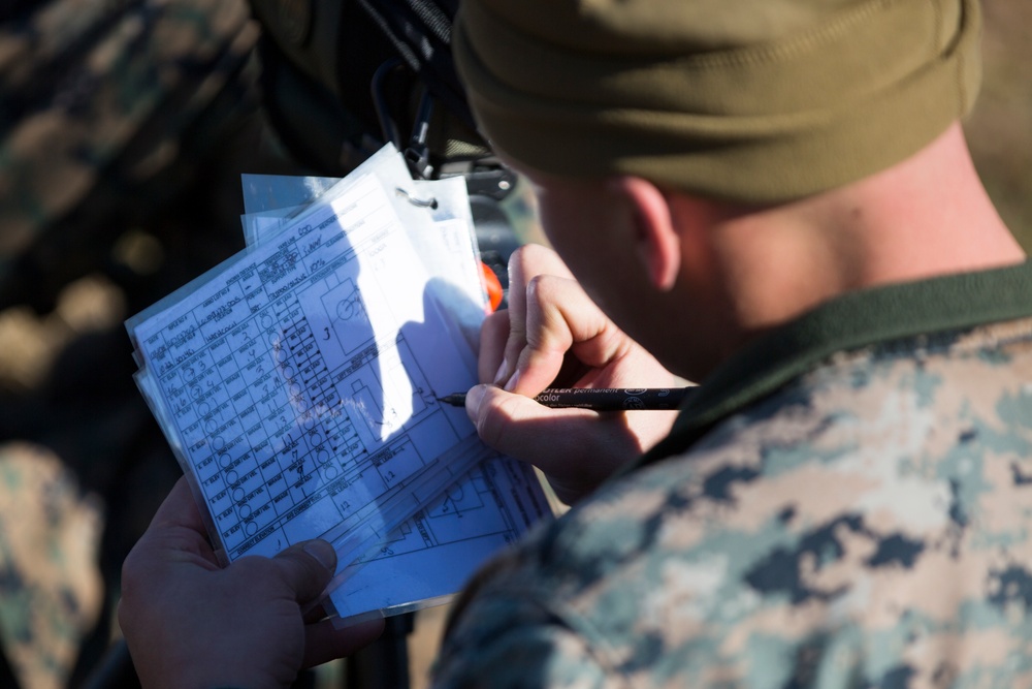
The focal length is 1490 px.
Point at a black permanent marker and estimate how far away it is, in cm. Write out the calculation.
Location: (601, 398)
Edges: (438, 400), (694, 389)
Size in the image = √((694 - 438)² + (400 - 389)²) = 256 px
Physical size ≈ 11.5 cm
Depth = focal length × physical size / size in the image = 1490 × 11.5 / 256 = 66.9 cm
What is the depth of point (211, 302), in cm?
67.5
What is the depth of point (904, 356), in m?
0.511
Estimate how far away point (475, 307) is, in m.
0.728
